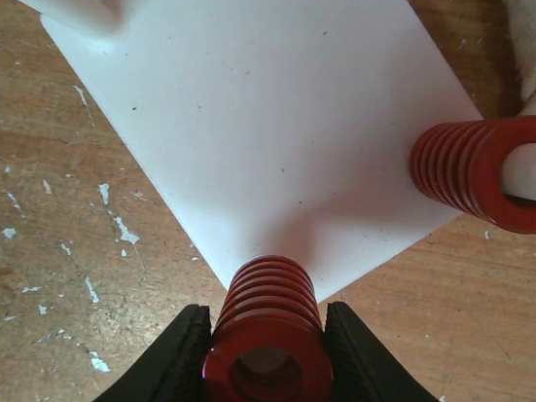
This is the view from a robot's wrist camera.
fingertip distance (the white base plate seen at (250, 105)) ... 3 inches.
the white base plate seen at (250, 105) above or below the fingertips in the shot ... Above.
